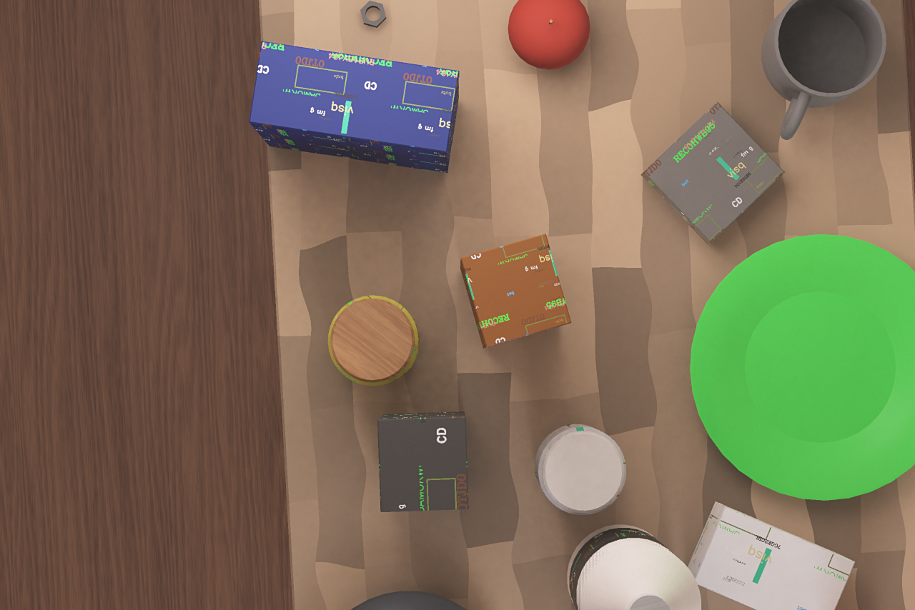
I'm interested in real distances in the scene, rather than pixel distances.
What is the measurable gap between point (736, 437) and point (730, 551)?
0.357ft

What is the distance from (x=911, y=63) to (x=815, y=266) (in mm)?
721

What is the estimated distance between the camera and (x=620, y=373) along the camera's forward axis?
2057 millimetres

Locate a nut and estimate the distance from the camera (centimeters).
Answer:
(369,6), 205.3 centimeters

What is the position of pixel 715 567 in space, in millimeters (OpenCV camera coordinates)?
(205, 209, 1977)

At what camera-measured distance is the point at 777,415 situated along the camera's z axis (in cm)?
205.2

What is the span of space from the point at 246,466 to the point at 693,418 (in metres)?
0.767

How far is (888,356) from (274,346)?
847 millimetres

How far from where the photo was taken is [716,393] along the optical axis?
204.2cm

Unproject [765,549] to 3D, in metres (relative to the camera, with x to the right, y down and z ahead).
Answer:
(0.245, 0.195, 1.977)

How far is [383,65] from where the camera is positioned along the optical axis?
1852 millimetres

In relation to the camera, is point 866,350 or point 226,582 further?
point 226,582

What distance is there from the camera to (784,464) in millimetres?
2042

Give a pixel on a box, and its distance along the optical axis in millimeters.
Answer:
(422, 461), 1865 millimeters

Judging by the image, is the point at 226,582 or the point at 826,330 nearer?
the point at 826,330

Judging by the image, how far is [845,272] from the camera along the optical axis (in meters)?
2.048

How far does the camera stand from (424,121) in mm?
1851

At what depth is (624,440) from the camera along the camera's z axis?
2.055m

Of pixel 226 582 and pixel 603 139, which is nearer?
pixel 603 139
